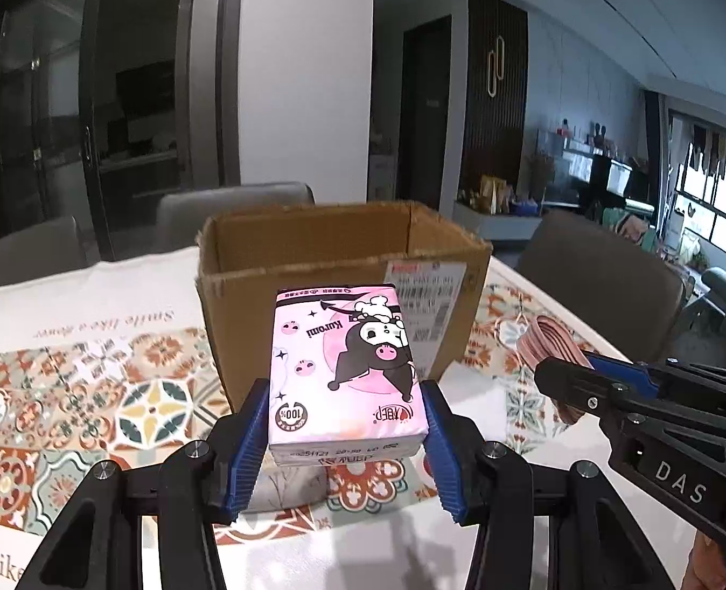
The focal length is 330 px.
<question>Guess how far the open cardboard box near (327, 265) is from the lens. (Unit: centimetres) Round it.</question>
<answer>approx. 22 cm</answer>
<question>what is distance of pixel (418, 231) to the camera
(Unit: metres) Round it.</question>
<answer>approx. 0.37 m</answer>
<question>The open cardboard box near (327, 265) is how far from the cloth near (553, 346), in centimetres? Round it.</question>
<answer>approx. 15 cm</answer>
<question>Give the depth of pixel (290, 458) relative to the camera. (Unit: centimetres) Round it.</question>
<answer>approx. 10 cm</answer>
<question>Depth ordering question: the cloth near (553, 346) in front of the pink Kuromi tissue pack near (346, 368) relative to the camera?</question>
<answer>no</answer>
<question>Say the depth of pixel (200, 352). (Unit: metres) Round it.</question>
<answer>approx. 0.35 m</answer>
